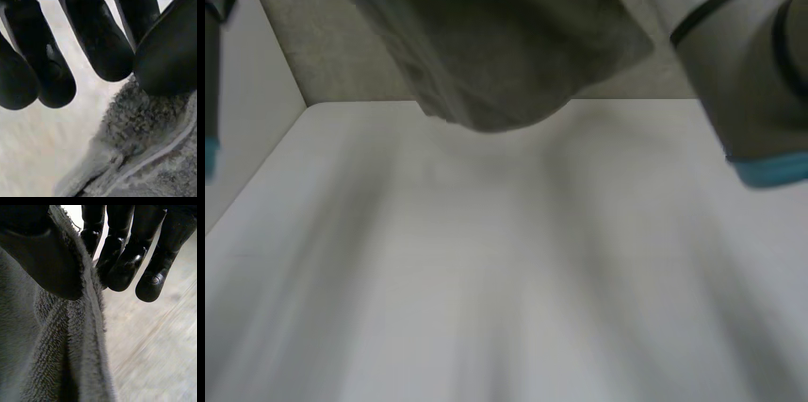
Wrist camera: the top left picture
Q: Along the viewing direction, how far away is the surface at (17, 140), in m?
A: 0.72 metres
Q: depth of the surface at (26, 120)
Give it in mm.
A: 731 millimetres
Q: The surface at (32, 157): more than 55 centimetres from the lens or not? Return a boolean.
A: true
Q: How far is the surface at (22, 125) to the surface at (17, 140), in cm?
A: 3 centimetres
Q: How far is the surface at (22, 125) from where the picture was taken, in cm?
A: 73 centimetres
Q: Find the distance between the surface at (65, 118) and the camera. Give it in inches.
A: 28 inches
